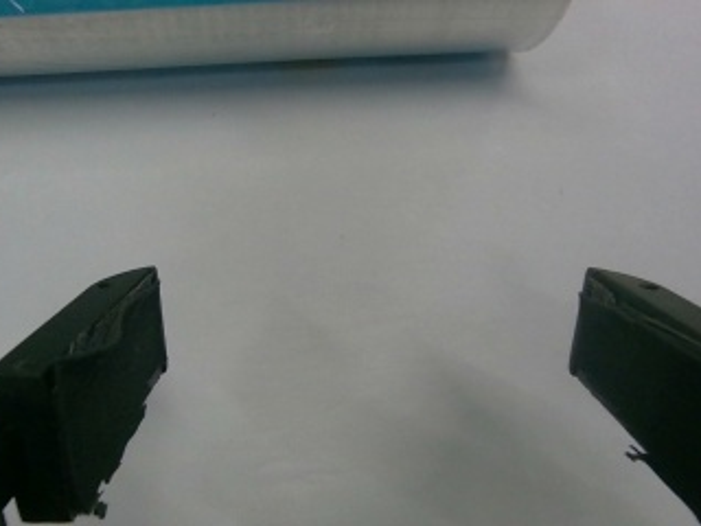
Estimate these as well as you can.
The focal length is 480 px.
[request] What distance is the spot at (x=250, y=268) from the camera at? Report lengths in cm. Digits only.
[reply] 13.2
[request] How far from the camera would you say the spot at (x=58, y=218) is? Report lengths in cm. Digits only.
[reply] 13.3
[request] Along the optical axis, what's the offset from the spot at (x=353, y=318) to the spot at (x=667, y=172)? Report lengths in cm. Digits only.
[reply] 3.9
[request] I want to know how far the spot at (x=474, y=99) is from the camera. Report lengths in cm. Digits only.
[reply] 17.3
